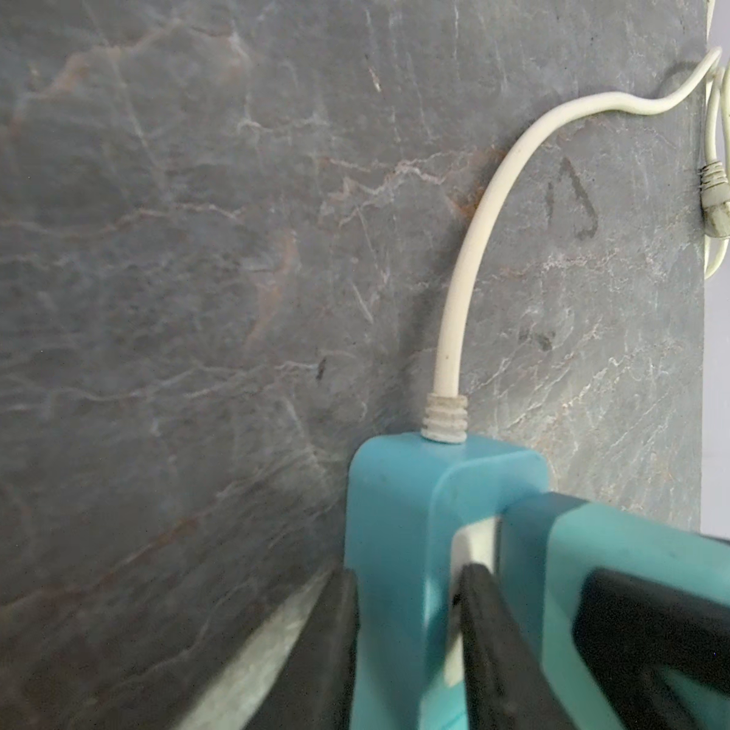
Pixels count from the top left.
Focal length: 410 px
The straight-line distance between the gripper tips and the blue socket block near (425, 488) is 1.0in.
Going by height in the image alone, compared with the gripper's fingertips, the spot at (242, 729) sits lower.
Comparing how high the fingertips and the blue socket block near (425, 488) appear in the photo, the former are lower.
